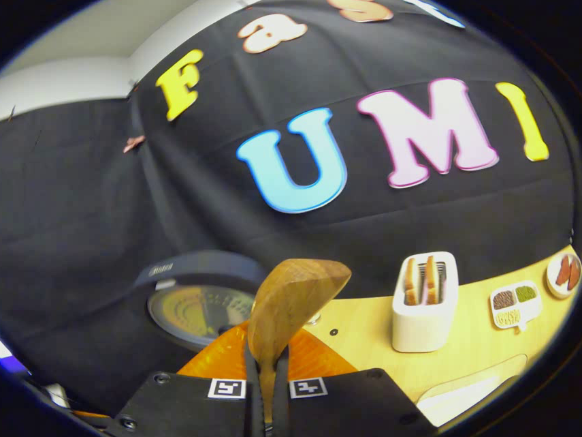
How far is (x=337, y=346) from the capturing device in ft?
1.526

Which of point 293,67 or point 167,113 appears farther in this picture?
point 167,113

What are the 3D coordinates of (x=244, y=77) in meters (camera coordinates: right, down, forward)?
(-0.146, -0.569, 0.608)

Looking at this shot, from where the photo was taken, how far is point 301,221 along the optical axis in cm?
69.8

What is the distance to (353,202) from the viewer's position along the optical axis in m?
0.623

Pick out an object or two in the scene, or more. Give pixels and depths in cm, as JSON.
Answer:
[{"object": "wooden spoon", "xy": [291, 306], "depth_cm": 8.8}, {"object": "chopstick holder", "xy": [427, 303], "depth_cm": 32.6}]

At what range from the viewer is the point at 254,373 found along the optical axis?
0.069 metres

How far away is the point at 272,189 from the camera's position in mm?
702

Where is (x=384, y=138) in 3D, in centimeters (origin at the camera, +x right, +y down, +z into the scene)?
(26.8, -25.0, 53.4)

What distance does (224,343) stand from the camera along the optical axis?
0.094m

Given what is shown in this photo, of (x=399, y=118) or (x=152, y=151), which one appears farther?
(x=152, y=151)

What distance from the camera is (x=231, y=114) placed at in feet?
2.213

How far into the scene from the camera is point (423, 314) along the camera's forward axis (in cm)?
30.1

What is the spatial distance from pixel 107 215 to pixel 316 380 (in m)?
1.102

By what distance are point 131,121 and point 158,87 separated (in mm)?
300

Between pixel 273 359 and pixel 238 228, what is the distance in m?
0.738

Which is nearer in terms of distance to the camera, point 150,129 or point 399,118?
point 399,118

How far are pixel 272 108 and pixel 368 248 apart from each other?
58.4cm
